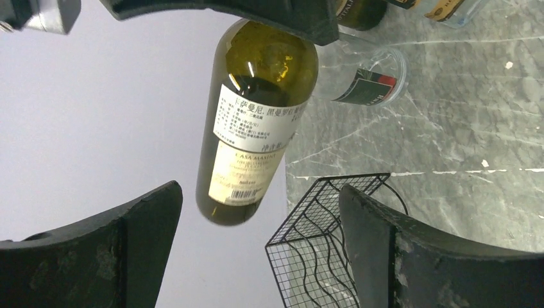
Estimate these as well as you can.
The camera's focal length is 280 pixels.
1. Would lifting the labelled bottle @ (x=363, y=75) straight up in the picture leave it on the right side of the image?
yes
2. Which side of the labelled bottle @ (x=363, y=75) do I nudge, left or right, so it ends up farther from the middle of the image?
left
